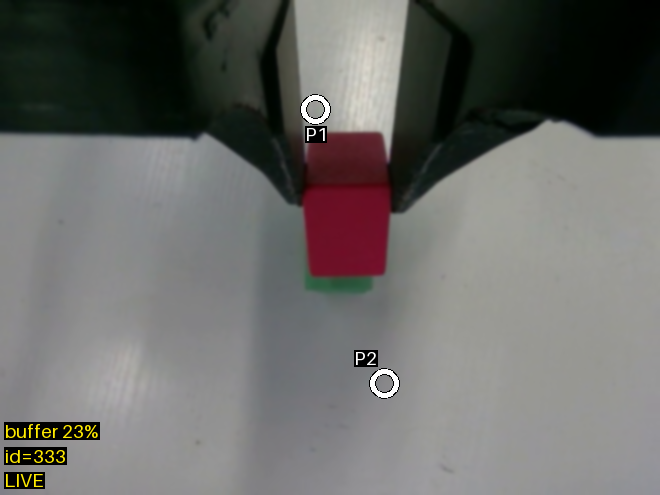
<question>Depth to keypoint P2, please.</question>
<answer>24.6 centimeters</answer>
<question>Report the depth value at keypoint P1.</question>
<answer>25.9 centimeters</answer>
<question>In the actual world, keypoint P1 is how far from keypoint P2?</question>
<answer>17.6 centimeters</answer>
